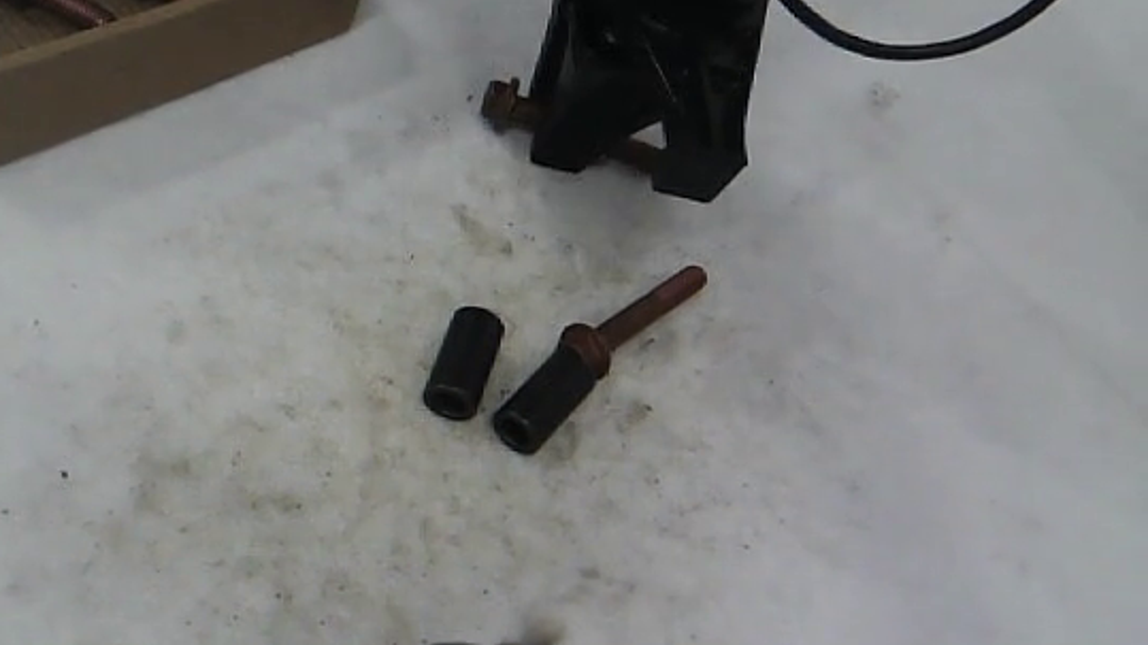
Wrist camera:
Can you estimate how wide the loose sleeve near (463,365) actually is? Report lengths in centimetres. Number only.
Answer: 1.8
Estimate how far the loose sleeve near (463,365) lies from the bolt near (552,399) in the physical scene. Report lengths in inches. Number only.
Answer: 1.2
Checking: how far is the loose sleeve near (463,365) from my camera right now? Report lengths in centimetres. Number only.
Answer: 32.4
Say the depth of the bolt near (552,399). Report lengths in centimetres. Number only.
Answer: 32.8
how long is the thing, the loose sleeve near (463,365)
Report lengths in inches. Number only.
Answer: 1.5
